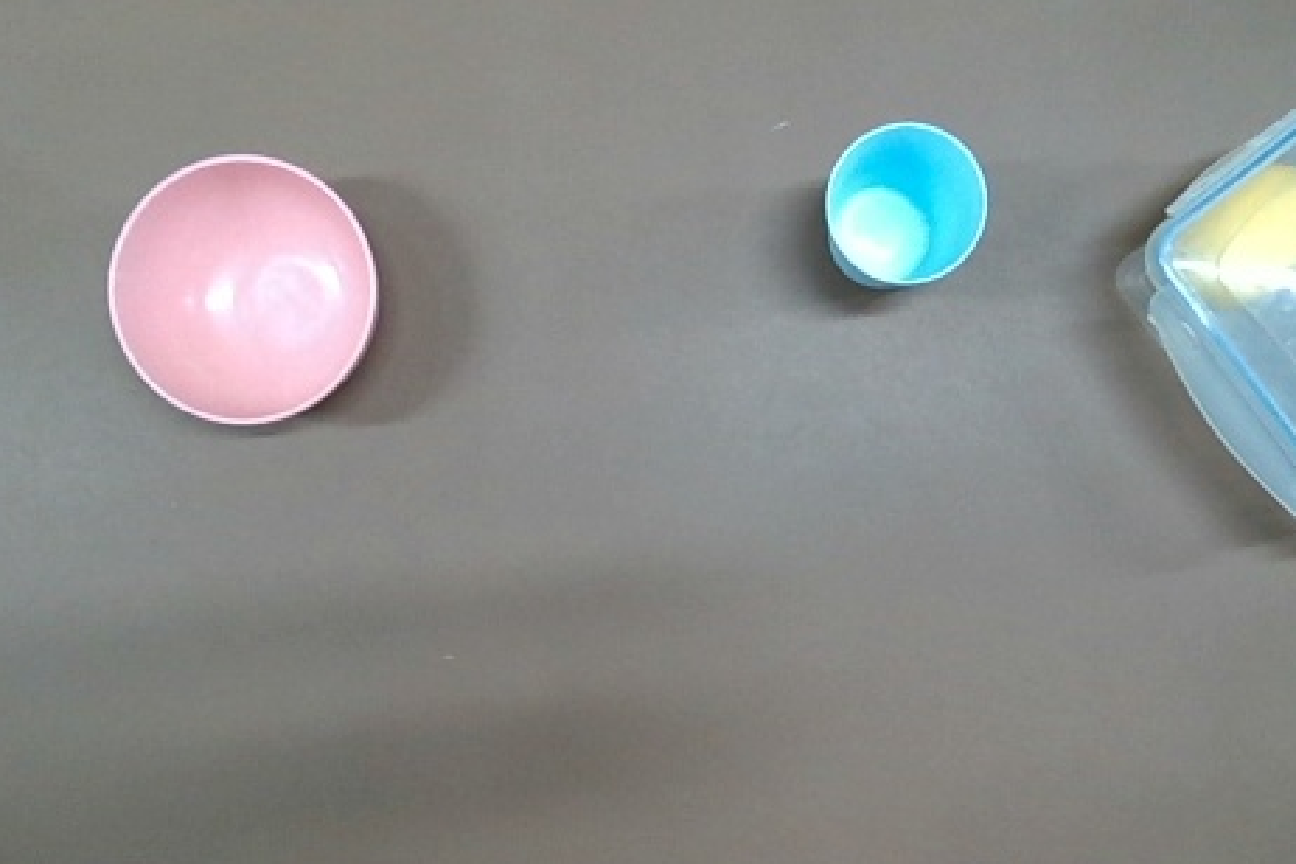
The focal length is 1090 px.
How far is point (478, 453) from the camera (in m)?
0.603
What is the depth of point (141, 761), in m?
0.610
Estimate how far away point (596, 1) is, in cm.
59.3
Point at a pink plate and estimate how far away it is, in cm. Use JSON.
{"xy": [242, 267], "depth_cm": 58.6}
